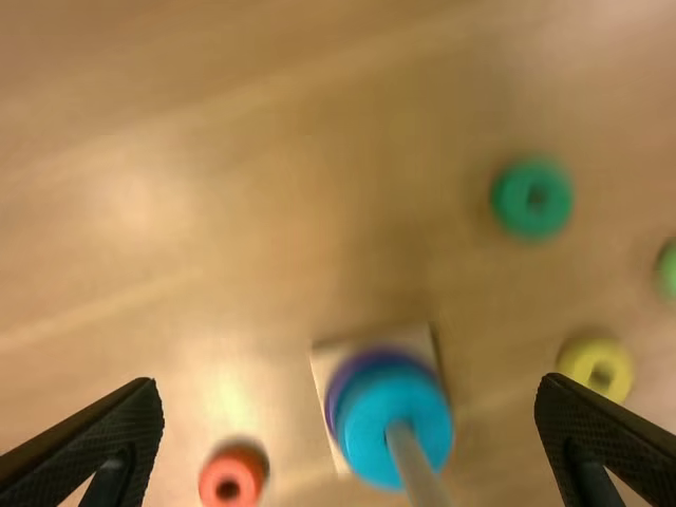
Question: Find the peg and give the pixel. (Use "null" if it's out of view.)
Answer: (418,466)

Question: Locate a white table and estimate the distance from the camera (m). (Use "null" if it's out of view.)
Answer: null

